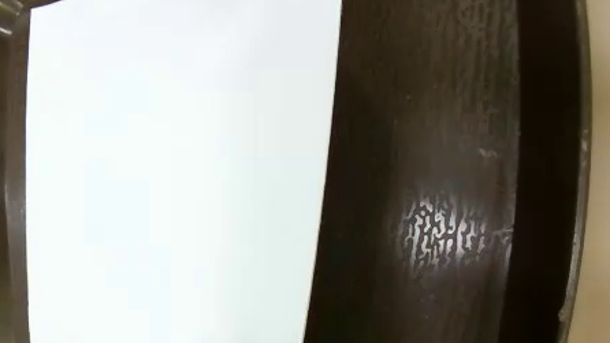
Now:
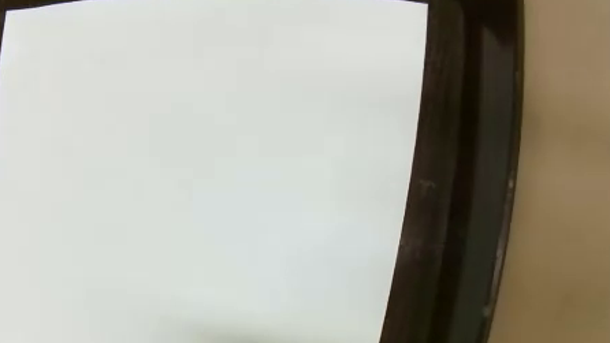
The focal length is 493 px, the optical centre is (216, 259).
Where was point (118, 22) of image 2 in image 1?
[134, 6]
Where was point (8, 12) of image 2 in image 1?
[33, 11]
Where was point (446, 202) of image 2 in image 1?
[512, 176]
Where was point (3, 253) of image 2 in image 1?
[44, 258]
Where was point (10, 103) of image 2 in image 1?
[40, 103]
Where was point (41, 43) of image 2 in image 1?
[64, 38]
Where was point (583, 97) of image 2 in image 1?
out of view
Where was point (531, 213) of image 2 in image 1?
out of view
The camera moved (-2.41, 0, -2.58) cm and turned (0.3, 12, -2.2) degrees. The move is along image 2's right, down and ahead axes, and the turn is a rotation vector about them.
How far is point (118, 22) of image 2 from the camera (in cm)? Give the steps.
Match in image 1: (134, 6)
Lens distortion: too large to triangulate
Depth by eye ≈ 20.3 cm
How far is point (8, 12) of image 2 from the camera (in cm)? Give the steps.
Match in image 1: (33, 11)
Lens distortion: too large to triangulate
Depth by eye ≈ 22.8 cm
